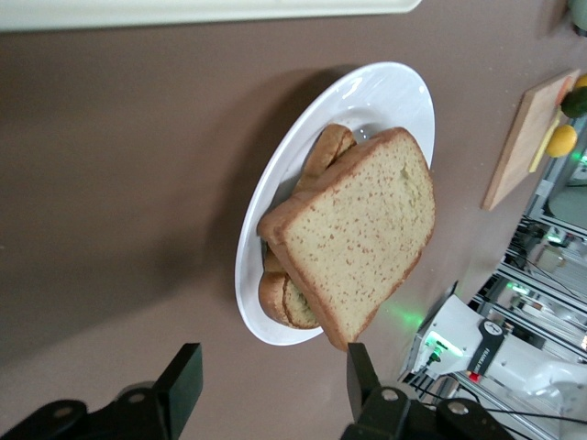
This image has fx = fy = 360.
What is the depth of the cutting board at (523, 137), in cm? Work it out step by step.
Real size ≈ 27.2 cm
Edge pixels: (488, 210), (554, 77)
Apparent size = √((554 − 488)² + (210 − 77)²) = 148 px
Depth = focal length × real size ÷ apparent size = 360 × 27.2 ÷ 148 = 66.2 cm
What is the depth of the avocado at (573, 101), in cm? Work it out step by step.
Real size ≈ 5.9 cm
Edge pixels: (573, 90), (573, 117)
Apparent size = 117 − 90 = 27 px
Depth = focal length × real size ÷ apparent size = 360 × 5.9 ÷ 27 = 78.7 cm
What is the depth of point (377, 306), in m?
0.253
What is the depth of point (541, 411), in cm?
72.7
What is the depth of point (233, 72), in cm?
17.6
